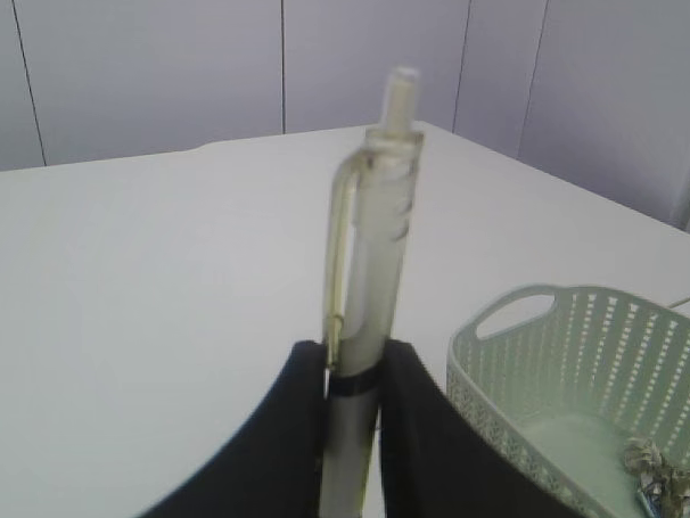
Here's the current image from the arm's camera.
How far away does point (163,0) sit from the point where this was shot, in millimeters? 831
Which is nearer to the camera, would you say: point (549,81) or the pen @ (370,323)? pen @ (370,323)
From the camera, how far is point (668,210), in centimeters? 72.2
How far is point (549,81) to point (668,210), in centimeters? 31.0
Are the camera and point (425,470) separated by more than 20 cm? no
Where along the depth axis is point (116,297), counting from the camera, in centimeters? 48.1
